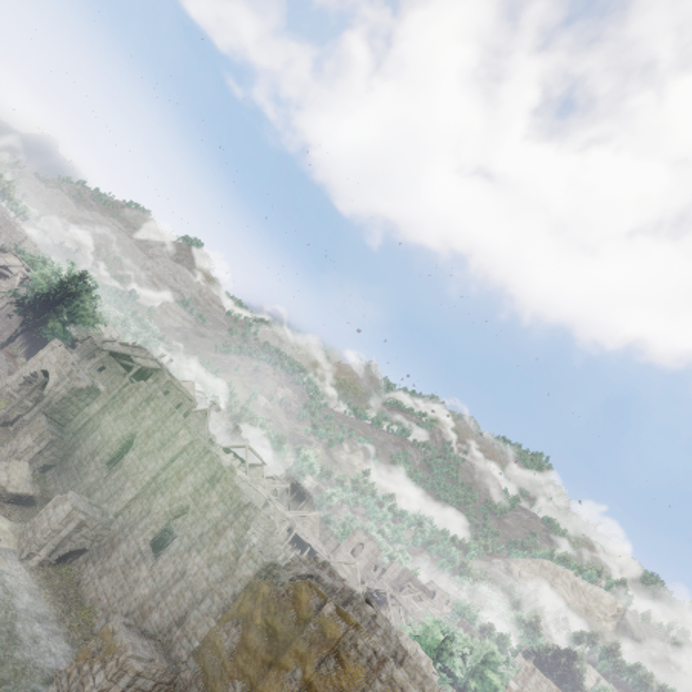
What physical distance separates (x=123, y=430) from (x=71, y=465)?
4315 millimetres

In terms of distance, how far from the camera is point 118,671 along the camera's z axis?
744 inches

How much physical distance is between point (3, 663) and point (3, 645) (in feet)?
3.15

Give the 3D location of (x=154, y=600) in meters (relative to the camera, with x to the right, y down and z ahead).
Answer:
(-9.59, 12.61, 23.94)

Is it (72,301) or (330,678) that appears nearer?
(330,678)

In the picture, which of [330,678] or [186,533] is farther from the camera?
[186,533]

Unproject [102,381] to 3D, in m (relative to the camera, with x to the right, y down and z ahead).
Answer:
(-26.67, 3.88, 51.69)

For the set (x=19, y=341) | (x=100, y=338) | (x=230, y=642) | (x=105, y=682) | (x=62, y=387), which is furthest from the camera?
(x=19, y=341)

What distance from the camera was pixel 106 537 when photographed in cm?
2756

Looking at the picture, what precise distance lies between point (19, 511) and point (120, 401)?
9.44 m

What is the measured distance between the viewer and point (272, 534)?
5411 centimetres

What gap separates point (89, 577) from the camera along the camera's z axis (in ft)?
85.9

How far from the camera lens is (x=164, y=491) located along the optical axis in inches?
1110

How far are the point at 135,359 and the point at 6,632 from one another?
3447cm

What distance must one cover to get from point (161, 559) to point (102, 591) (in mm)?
3690

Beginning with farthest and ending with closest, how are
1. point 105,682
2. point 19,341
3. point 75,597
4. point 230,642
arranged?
point 19,341, point 75,597, point 230,642, point 105,682

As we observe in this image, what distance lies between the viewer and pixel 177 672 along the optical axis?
2107cm

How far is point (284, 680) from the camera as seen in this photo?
19325 millimetres

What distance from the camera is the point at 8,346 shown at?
6040cm

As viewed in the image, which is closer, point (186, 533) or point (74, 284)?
point (186, 533)

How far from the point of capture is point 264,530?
52.9 meters

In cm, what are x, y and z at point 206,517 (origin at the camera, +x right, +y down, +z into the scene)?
(-758, 920, 2598)

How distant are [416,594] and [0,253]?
262 feet
